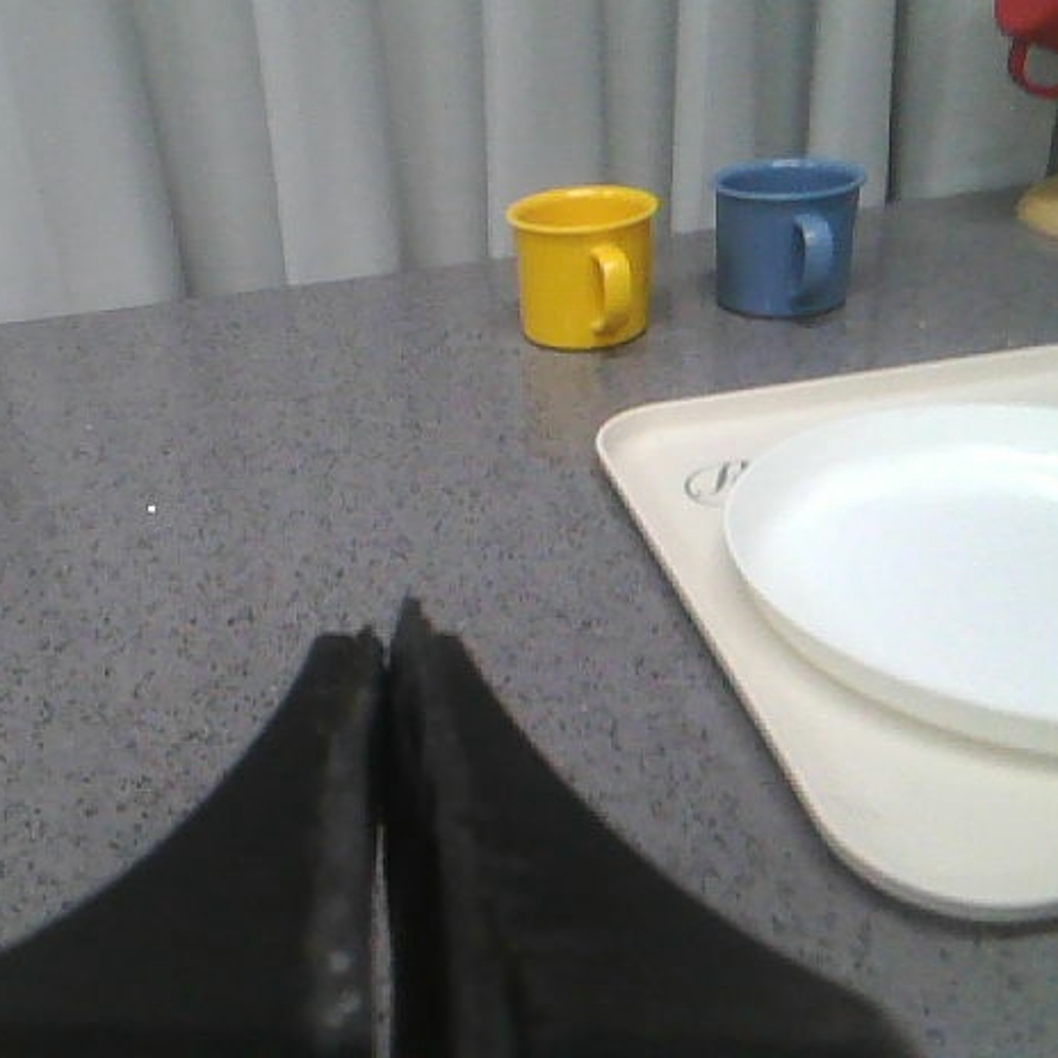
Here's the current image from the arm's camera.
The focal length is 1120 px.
<question>Is the yellow mug at (584,267) more than 4 cm in width?
A: No
B: Yes</question>
<answer>B</answer>
<question>Say how far the yellow mug at (584,267) is from the blue mug at (790,238).
A: 6.0 cm
B: 10.5 cm
C: 3.5 cm</question>
<answer>B</answer>
<question>what's the real distance the round white plate at (938,546) to the cream tray at (801,762)
A: 8.3 cm
B: 21.0 cm
C: 13.2 cm</question>
<answer>C</answer>
<question>How far off is the yellow mug at (584,267) from whoever took this picture?
A: 99.2 cm
B: 54.8 cm</question>
<answer>B</answer>
<question>What's the z-distance of the blue mug at (790,238) from the camera?
A: 55.7 cm
B: 100.4 cm</question>
<answer>A</answer>
